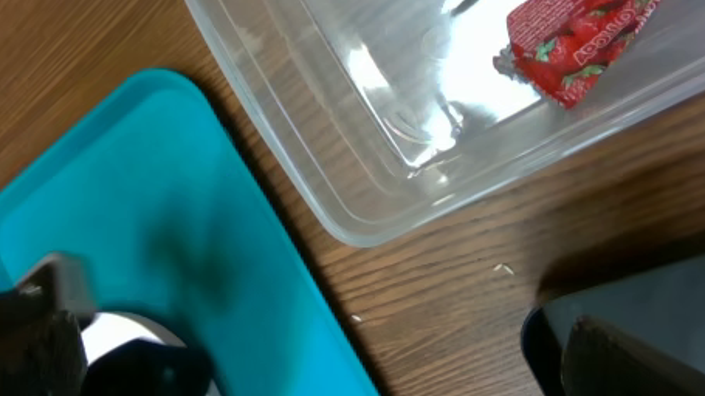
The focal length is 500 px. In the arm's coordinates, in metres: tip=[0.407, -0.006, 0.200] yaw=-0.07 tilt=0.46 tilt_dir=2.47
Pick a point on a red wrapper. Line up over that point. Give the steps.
Red wrapper: at (575, 25)
Spot straight below the gripper: (427, 201)
Offset right in the picture ≈ 0.049 m
Offset up in the picture ≈ 0.070 m
Picture right, in the arm's axes = (cos(yaw), sin(yaw)) = (cos(-0.07), sin(-0.07)) = (0.998, -0.070)
Picture up, in the arm's axes = (-sin(yaw), cos(yaw)) = (0.070, 0.998)
Move = offset right × picture right + offset up × picture up = 0.049 × (0.998, -0.070) + 0.070 × (0.070, 0.998) = (0.054, 0.066) m
Target = tip + move = (0.407, -0.006) + (0.054, 0.066) = (0.461, 0.060) m
Length of the move = √(0.054² + 0.066²) = 0.085 m
Lined up before the move (within 0.02 m)? 0.085 ≥ 0.02, so no
